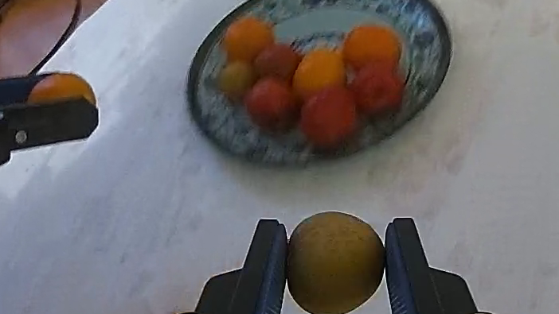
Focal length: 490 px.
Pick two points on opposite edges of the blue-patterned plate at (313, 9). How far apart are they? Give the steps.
Physical size ≈ 17.4 cm
Opposite edges: (190, 107), (448, 28)
Apparent size = √((448 - 190)² + (107 - 28)²) = 270 px
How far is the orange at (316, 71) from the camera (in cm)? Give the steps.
Physical size ≈ 3.2 cm
Opposite edges: (293, 81), (343, 61)
Apparent size = √((343 - 293)² + (81 - 61)²) = 54 px
Distance = focal length × physical size / apparent size = 490 × 3.2 / 54 = 29.0 cm
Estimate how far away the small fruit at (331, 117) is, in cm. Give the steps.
Physical size ≈ 3.2 cm
Opposite edges: (302, 132), (355, 105)
Apparent size = √((355 - 302)² + (132 - 105)²) = 59 px
Distance = focal length × physical size / apparent size = 490 × 3.2 / 59 = 26.6 cm
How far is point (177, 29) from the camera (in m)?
0.398
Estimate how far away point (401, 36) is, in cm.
32.9
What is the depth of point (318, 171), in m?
0.278
